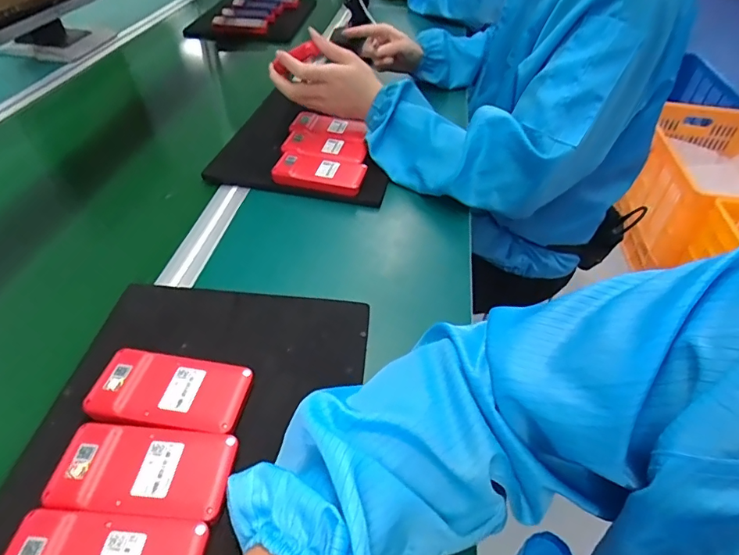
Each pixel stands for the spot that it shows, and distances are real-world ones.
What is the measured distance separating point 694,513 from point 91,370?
0.444m

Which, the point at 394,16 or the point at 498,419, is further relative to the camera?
the point at 394,16

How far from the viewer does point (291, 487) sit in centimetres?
25.7

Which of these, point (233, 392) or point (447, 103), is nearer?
point (233, 392)

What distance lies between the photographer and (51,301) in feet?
4.171

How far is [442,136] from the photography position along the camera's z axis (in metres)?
0.636

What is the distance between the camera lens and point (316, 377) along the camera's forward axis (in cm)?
42.8

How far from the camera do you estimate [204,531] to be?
31.4 centimetres

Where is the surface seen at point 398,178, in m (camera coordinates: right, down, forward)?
(0.041, -0.140, 0.675)

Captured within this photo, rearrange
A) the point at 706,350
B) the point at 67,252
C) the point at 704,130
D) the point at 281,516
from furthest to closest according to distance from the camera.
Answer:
the point at 704,130 > the point at 67,252 > the point at 281,516 > the point at 706,350

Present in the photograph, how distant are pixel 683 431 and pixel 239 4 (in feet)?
4.452

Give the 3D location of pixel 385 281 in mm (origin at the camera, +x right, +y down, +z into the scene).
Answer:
(21, 6, 614)

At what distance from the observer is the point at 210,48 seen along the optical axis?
4.650 feet

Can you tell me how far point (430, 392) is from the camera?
31.4 cm

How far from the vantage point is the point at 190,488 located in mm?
332

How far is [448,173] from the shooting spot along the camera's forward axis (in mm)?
621

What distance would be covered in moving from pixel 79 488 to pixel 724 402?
38.5 centimetres

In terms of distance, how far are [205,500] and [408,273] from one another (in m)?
0.365

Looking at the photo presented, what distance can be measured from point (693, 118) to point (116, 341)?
2.182 metres

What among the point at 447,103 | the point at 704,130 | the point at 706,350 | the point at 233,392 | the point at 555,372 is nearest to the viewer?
the point at 706,350

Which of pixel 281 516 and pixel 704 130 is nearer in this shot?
pixel 281 516

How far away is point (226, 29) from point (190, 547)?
3.607 feet

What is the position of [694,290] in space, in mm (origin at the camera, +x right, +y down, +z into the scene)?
(165, 7, 243)
